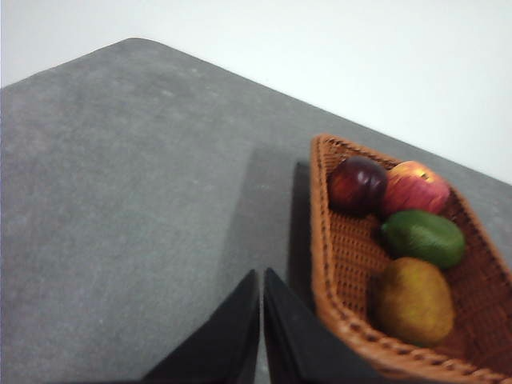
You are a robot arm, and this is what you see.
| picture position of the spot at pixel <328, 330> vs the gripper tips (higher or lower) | lower |
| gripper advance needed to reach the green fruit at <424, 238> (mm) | 203 |
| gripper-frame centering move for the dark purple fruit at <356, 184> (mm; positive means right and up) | [+96, -52] |
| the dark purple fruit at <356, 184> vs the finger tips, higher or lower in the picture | higher |
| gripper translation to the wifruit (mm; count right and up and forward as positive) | [+109, -93, +114] |
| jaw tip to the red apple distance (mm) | 307 |
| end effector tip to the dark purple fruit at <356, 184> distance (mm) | 271 |
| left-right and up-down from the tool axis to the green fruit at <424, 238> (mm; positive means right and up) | [+152, -90] |
